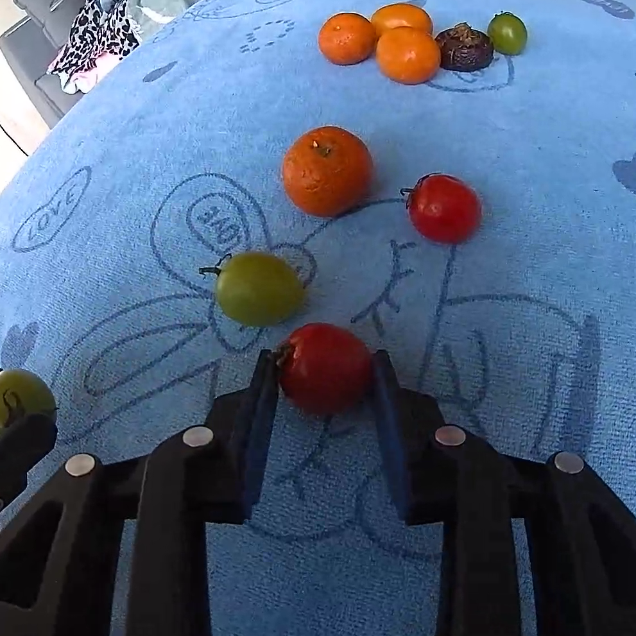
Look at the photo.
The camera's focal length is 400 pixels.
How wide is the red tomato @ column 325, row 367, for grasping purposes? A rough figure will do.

3 cm

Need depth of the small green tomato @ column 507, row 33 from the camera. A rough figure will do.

21 cm

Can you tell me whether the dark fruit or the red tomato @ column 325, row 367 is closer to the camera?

the red tomato

